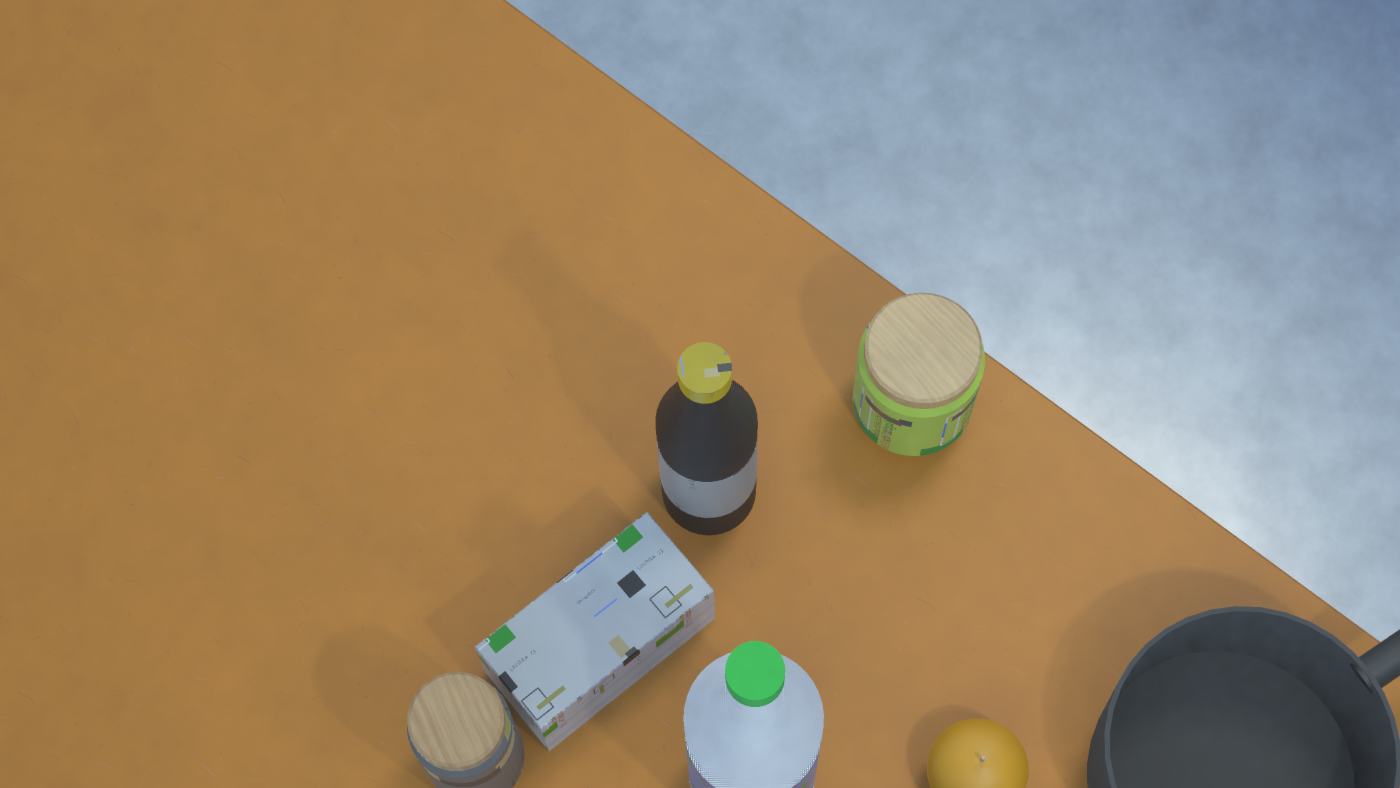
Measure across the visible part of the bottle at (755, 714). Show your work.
Physical size ≈ 7.5 cm
Edge pixels: (684, 714), (823, 714)
Size in the image = 823 − 684 = 139 px
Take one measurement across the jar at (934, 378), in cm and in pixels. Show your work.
Physical size ≈ 7.6 cm
Edge pixels: (857, 359), (978, 389)
Size in the image = √((978 − 857)² + (389 − 359)²) = 125 px
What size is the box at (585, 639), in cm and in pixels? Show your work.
Physical size ≈ 13.5 cm
Edge pixels: (509, 701), (686, 559)
Size in the image = √((686 − 509)² + (701 − 559)²) = 227 px
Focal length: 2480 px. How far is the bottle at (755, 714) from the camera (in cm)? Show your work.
Depth = focal length × physical size ÷ size in the image = 2480 × 7.5 ÷ 139 = 133.8 cm
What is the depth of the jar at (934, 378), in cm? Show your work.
Depth = focal length × physical size ÷ size in the image = 2480 × 7.6 ÷ 125 = 150.8 cm
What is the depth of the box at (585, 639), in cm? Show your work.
Depth = focal length × physical size ÷ size in the image = 2480 × 13.5 ÷ 227 = 147.5 cm
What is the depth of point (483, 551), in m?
1.568
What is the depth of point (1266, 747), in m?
1.516
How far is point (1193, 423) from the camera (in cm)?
250.3
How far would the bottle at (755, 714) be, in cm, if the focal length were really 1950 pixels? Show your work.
Depth = focal length × physical size ÷ size in the image = 1950 × 7.5 ÷ 139 = 105.2 cm
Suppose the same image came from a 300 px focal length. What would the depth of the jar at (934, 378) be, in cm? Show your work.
Depth = focal length × physical size ÷ size in the image = 300 × 7.6 ÷ 125 = 18.2 cm
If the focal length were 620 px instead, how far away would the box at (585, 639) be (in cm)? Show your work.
Depth = focal length × physical size ÷ size in the image = 620 × 13.5 ÷ 227 = 36.9 cm
